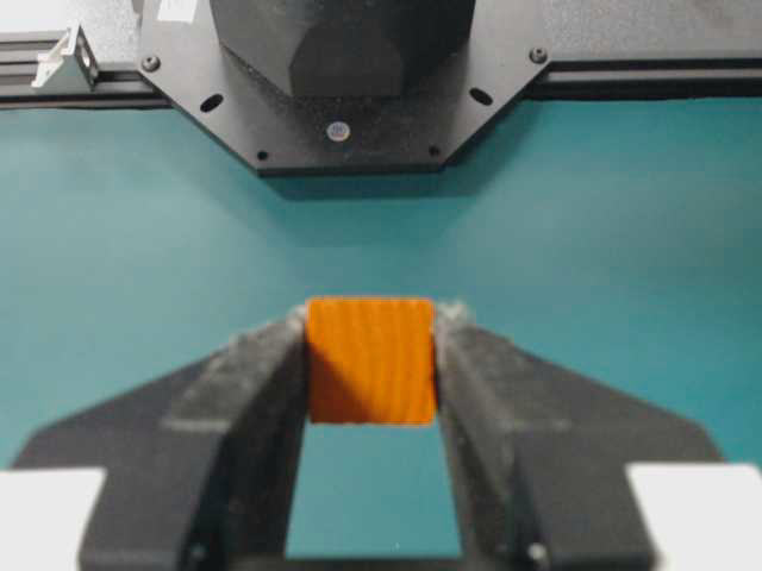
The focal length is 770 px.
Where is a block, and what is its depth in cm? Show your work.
Pixel: (370, 361)
Edge pixels: (370, 297), (370, 424)
Span in the image = 424 - 297 = 127 px
Real span ≈ 2.4 cm
Distance = focal length · real span / span in the image = 770 · 2.4 / 127 = 14.6 cm
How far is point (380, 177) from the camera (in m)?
0.345
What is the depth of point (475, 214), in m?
0.338
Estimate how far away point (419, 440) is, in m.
0.289
